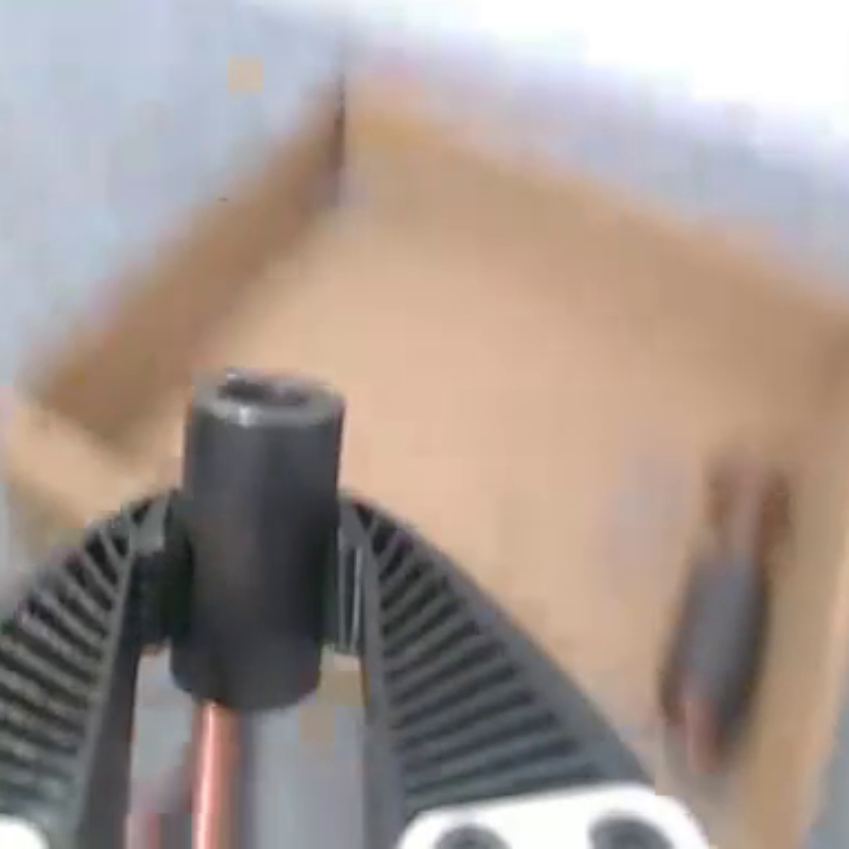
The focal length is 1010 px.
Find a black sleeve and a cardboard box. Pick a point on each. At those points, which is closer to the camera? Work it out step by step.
Black sleeve: pixel (259, 527), depth ~ 11.4 cm
Cardboard box: pixel (522, 339), depth ~ 28.3 cm
Comparison: 11.4 < 28.3
Closer to the camera: black sleeve
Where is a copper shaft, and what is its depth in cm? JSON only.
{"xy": [221, 760], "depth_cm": 19.4}
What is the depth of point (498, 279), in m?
0.297
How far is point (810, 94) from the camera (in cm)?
37.5
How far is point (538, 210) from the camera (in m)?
0.281
